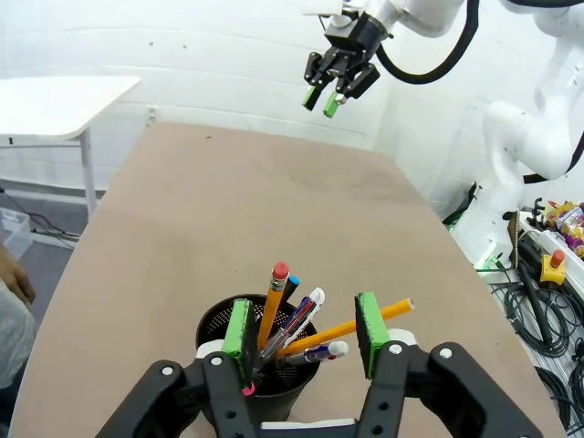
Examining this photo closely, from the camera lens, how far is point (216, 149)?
632 millimetres

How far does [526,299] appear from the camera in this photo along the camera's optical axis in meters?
0.684

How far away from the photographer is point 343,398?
27.6 cm

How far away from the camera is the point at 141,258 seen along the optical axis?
362mm

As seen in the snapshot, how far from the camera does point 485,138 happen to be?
685 mm

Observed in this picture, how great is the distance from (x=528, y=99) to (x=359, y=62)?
189.3cm

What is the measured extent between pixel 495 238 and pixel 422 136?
47.52 inches

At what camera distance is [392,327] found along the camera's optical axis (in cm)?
36.0

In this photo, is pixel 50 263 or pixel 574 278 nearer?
pixel 574 278

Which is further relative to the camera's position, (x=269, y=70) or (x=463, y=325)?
(x=269, y=70)

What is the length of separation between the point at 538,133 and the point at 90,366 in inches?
32.68

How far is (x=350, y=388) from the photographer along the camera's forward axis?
28.6 centimetres

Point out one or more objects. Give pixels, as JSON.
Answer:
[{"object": "orange pencil", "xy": [351, 327]}, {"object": "red eraser", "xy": [280, 270]}, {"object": "pen holder", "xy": [224, 331]}]

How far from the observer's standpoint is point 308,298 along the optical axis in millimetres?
211

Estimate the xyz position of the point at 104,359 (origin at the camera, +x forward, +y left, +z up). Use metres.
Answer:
(0.250, 0.170, -0.123)

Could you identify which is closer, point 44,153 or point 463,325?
point 463,325

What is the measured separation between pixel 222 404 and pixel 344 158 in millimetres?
700

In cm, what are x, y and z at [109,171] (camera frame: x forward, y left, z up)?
(177.1, 109.5, 31.6)
